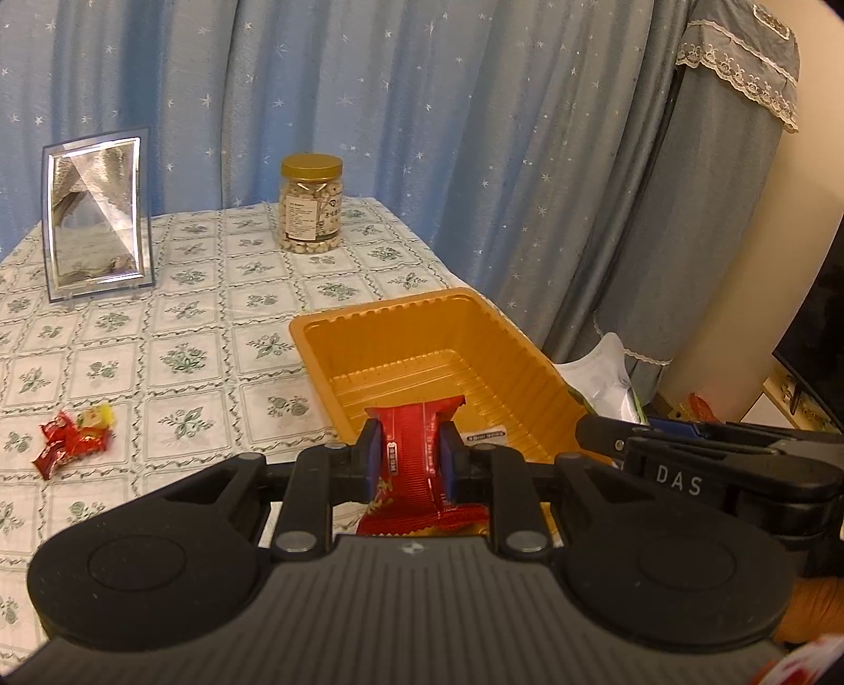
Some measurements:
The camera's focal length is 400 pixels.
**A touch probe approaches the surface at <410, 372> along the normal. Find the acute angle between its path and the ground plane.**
88 deg.

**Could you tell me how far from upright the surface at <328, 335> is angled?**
17 deg.

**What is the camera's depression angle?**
39 deg.

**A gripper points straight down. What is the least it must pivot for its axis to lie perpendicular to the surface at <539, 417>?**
76 deg.

